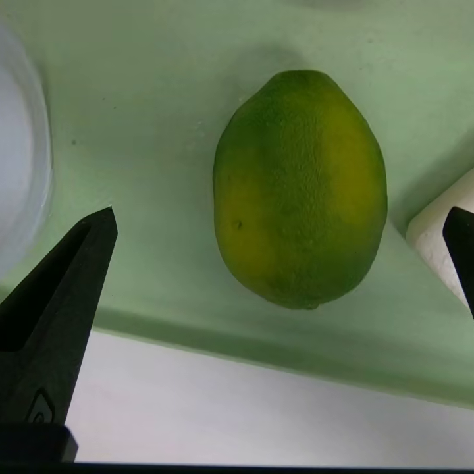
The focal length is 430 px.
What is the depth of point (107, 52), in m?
0.18
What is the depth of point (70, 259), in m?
0.10
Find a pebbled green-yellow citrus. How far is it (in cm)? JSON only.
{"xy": [298, 173], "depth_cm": 12.8}
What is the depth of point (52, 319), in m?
0.08
